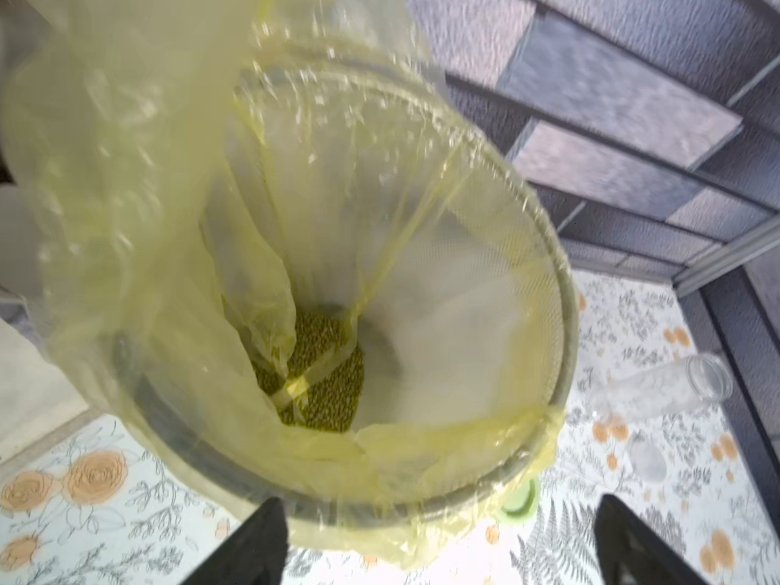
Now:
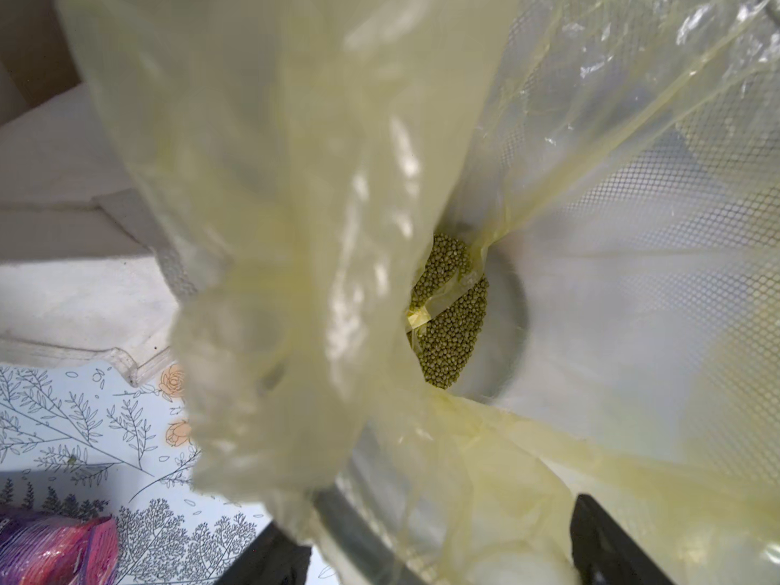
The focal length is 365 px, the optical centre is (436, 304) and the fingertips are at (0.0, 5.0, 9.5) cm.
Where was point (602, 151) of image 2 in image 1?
[409, 229]
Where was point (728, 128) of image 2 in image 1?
[474, 205]
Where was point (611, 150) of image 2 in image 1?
[414, 228]
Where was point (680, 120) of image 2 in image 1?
[449, 204]
